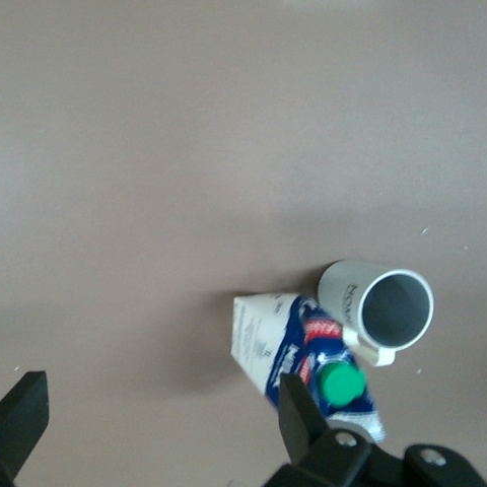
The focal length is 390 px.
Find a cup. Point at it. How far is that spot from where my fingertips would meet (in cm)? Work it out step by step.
Where the fingertips would meet: pixel (163, 396), depth ≈ 16.4 cm
Cup: pixel (381, 304), depth ≈ 46.0 cm
Ahead = object depth − fingertip depth = 46.0 − 16.4 = 29.6 cm
Right of the fingertips ≈ 23.9 cm
Down from the fingertips ≈ 0.5 cm
Straight-line distance = √(ahead² + right² + down²) = √(29.6² + 23.9² + 0.5²) = 38.0 cm
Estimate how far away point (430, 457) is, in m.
0.095
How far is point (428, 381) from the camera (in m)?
0.517
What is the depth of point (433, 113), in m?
0.475
